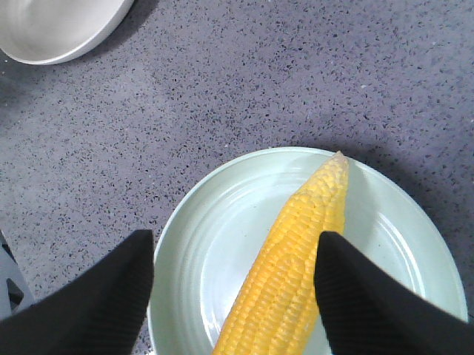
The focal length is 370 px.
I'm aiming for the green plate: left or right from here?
Left.
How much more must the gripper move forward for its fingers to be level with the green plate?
0.126 metres forward.
